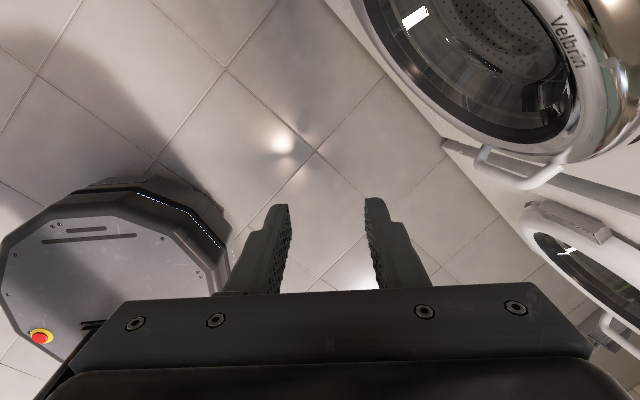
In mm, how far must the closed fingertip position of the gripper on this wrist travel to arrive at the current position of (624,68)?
259

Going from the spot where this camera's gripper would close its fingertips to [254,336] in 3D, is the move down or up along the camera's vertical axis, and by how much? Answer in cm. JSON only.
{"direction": "down", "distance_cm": 2.2}

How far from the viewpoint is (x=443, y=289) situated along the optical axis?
72mm

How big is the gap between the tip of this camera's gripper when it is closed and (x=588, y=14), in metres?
0.236

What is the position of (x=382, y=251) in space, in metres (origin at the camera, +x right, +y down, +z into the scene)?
(0.025, 0.020, 0.111)

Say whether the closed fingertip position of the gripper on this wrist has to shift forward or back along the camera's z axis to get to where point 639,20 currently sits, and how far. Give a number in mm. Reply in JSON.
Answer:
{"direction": "forward", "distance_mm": 31}

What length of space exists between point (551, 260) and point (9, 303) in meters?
1.363

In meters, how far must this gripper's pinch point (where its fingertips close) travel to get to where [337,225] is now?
0.816

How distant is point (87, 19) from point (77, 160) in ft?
1.214

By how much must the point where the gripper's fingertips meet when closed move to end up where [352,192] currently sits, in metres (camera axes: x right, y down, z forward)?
(0.103, -0.034, 0.772)

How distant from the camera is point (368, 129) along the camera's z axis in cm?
86.7

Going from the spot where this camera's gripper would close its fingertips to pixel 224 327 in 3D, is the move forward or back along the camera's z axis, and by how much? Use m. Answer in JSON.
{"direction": "back", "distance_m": 0.096}

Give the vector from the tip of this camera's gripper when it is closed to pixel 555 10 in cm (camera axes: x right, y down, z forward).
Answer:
(17.2, -15.1, 4.8)

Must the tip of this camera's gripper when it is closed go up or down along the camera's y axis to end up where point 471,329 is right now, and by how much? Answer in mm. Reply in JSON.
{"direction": "down", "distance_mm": 19}

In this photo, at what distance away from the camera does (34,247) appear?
61.9 cm

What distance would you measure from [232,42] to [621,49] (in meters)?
0.766

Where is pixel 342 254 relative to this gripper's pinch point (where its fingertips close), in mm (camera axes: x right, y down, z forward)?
(77, 187, 854)

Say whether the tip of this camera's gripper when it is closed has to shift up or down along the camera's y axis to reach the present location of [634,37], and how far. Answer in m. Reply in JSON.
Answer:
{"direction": "up", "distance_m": 0.125}

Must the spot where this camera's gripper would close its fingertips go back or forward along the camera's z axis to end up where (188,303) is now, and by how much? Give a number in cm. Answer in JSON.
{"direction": "back", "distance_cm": 8.8}

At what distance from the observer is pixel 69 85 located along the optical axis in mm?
741
